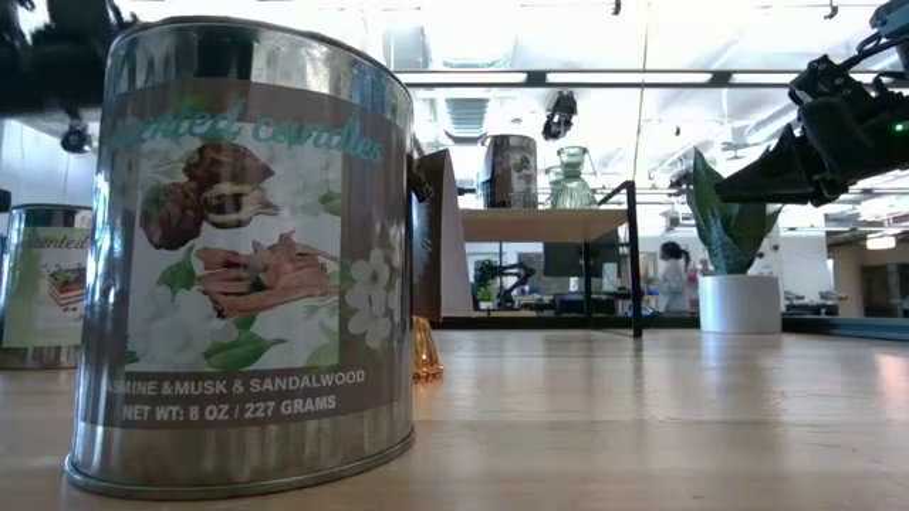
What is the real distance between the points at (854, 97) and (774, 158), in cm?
7.6
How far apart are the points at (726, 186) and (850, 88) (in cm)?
11.5
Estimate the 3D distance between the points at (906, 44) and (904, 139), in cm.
7.7
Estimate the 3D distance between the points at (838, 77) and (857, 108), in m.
0.031
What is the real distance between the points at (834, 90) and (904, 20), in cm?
6.6
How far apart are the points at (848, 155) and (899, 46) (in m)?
0.130
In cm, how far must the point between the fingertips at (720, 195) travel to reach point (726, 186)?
3.2
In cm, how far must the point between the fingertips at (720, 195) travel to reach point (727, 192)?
3.3
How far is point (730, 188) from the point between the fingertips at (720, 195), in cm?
3.4
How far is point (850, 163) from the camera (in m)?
0.337
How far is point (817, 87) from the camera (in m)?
0.401
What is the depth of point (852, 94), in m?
0.387
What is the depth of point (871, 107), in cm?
38.1
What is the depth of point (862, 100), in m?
0.384
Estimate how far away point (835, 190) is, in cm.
45.5
